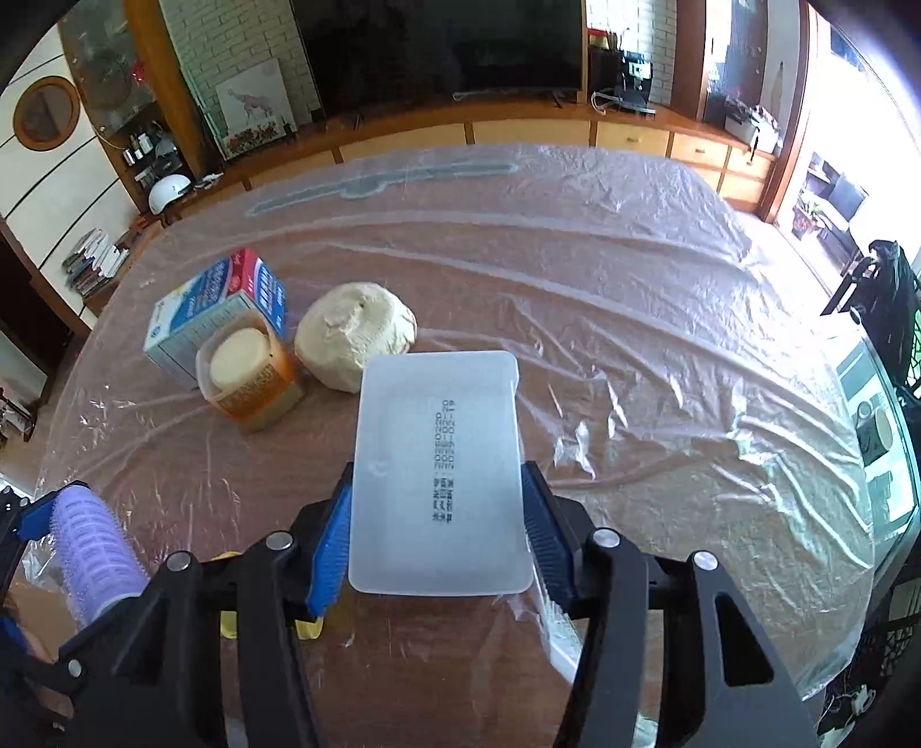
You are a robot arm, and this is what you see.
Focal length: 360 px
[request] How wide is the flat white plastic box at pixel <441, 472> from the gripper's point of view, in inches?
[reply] approx. 2.1 inches
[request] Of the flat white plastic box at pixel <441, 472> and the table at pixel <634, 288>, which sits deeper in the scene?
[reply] the table
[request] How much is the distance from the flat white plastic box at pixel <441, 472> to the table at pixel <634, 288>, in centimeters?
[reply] approx. 15.4 centimeters
